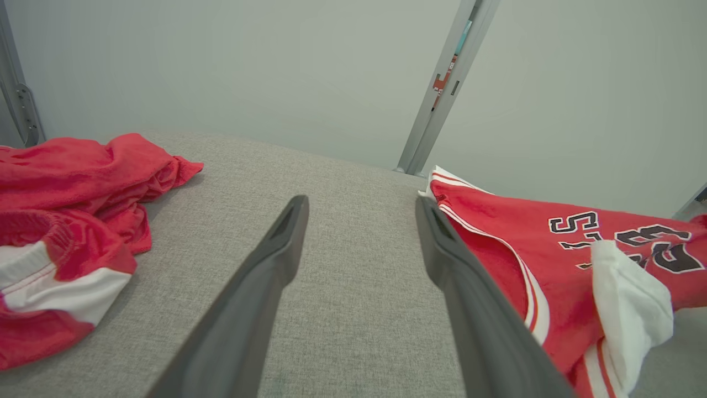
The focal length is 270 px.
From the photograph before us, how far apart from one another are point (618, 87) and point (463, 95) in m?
0.403

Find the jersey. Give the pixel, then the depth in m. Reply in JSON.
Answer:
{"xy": [552, 248], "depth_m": 0.291}

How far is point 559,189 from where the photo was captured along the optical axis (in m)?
0.815

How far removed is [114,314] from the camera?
0.162m

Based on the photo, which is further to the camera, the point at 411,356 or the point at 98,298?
the point at 411,356

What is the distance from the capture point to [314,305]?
20.1 cm

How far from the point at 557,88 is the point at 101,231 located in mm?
878

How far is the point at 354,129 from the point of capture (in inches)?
27.61

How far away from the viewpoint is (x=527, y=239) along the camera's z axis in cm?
29.5

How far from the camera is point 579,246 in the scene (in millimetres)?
293

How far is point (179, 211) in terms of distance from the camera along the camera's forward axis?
0.801ft

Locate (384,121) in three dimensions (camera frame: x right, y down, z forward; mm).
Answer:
(80, -178, 692)

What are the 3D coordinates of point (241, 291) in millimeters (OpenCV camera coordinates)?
(-27, 25, 65)

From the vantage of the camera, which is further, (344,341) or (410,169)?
(410,169)

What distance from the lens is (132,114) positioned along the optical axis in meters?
0.663

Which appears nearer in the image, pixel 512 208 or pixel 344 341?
pixel 344 341

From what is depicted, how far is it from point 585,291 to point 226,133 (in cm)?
74.8

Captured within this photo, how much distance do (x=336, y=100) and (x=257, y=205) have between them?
1.501 feet
